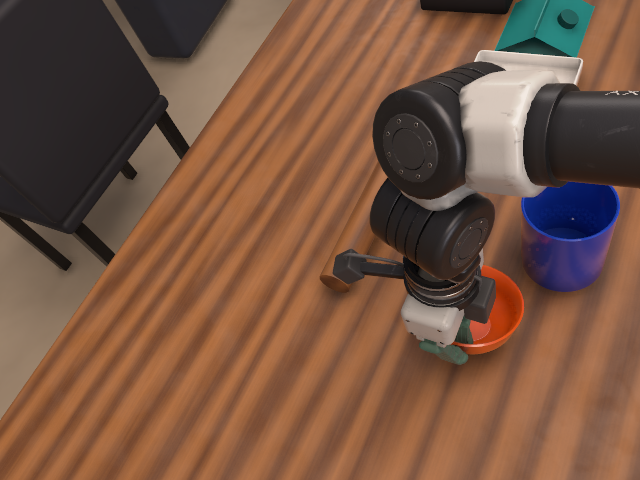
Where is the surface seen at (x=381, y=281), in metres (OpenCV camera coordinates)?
(0.083, 0.056, 0.784)

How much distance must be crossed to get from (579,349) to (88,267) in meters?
1.702

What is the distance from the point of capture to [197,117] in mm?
2266

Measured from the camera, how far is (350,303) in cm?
77.8

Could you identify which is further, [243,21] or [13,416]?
[243,21]

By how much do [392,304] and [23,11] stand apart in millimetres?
1037

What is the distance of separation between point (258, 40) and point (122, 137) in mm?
1092

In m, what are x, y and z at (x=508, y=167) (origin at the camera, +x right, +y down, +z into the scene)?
(0.112, -0.043, 0.345)

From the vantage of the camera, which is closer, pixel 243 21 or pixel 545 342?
pixel 545 342

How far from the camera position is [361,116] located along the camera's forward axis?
969 millimetres

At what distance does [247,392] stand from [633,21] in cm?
82.5

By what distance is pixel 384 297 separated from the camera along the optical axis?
2.524 ft

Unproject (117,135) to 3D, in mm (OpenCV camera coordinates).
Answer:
(-535, -276, 1530)

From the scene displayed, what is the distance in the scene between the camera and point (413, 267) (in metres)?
0.511

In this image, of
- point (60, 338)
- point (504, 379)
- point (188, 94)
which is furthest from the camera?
point (188, 94)

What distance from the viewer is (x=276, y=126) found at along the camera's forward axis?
3.315ft

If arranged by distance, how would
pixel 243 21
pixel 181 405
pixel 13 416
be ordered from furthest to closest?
pixel 243 21, pixel 13 416, pixel 181 405

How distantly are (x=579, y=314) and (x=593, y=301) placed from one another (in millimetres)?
24

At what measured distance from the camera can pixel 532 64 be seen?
0.921 metres

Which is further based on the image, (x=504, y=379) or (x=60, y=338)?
(x=60, y=338)

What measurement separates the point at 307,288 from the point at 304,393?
15.0cm

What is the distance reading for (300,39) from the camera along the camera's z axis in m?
1.131

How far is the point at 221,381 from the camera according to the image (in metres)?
0.765
